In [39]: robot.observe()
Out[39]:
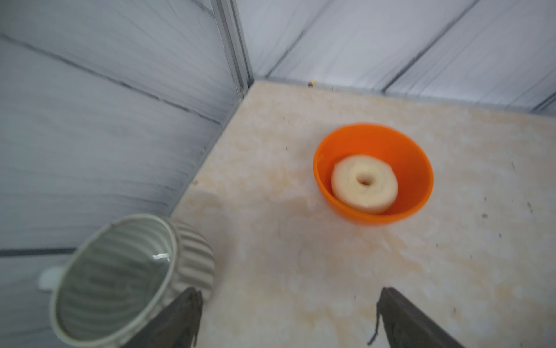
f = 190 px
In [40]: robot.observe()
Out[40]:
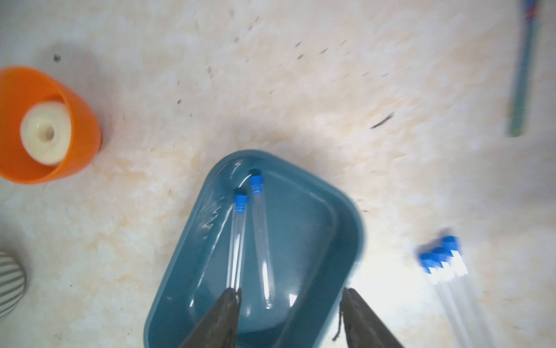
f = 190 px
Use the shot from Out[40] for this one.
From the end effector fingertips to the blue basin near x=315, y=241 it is 14.8 cm.
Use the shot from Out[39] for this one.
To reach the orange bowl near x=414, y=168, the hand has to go right.
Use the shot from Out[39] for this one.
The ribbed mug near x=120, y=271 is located 16.3 cm from the end effector's fingertips.
